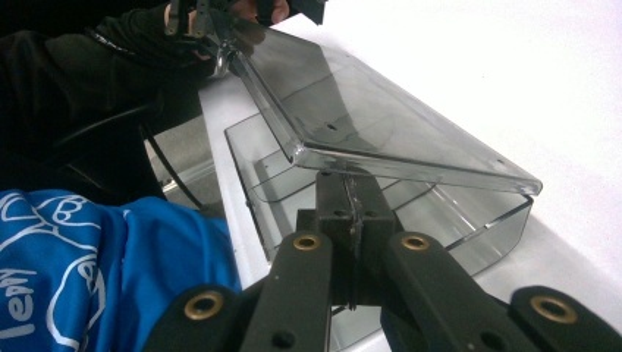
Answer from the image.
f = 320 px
How far from the camera would you say the blue printed garment near <94, 270> is, in millimetres? 203 mm
how far away is point <610, 195> from the camera in this shot
Report lengths in millimetres. 175 mm
nearer the camera? point <55, 143> or point <556, 313> point <556, 313>
